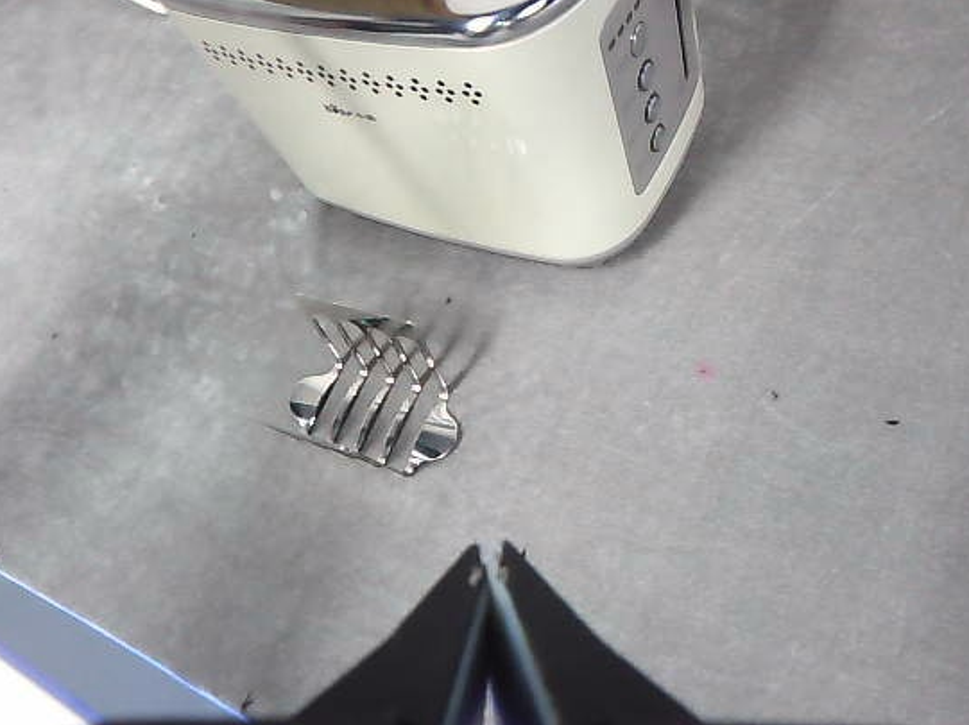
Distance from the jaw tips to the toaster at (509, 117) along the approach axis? approx. 271mm
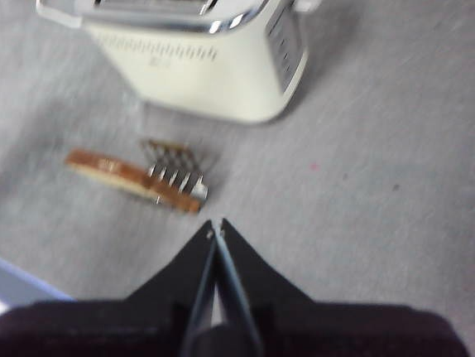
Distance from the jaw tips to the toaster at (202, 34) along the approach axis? approx. 279mm
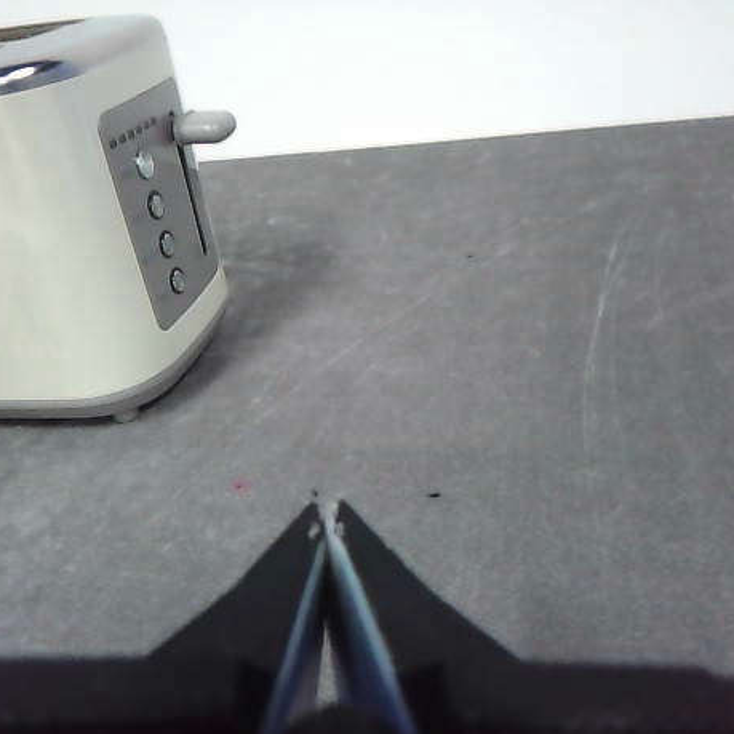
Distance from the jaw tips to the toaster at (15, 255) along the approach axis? approx. 224mm
